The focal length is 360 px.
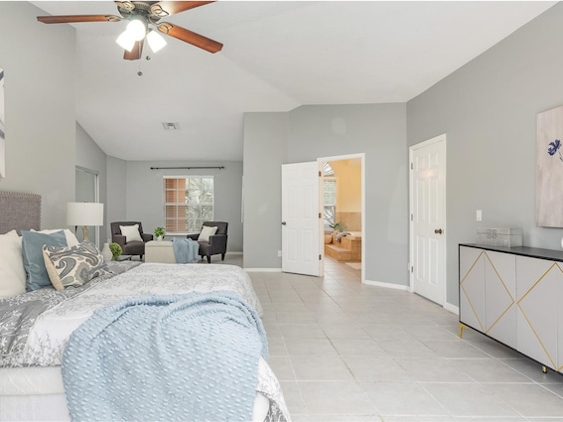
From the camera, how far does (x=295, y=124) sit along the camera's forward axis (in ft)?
21.4

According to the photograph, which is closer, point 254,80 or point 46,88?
point 46,88

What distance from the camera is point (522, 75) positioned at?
3.20 meters

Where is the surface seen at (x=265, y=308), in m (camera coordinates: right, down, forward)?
(-0.19, 1.15, 4.25)

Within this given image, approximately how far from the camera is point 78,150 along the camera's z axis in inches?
303

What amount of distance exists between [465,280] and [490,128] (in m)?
1.55

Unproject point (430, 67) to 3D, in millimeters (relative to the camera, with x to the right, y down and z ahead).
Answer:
(1738, -1680, 4212)

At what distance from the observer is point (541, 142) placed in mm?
2960

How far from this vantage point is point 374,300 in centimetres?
471

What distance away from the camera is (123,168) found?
9.61 meters

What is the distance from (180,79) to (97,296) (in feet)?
15.1

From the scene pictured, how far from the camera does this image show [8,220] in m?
2.92

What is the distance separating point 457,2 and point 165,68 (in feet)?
13.6

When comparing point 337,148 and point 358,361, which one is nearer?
point 358,361

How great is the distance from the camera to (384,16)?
3345 mm

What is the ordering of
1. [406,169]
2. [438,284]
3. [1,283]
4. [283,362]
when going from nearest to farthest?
[1,283], [283,362], [438,284], [406,169]

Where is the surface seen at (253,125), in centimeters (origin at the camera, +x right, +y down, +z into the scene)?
(-52, -160, 675)

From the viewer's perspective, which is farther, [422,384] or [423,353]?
[423,353]

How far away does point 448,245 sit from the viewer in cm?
437

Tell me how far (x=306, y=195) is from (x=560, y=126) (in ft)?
13.1

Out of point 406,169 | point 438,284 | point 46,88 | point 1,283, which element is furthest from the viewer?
point 406,169

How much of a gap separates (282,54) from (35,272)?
3.54 meters

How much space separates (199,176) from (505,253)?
8.19m
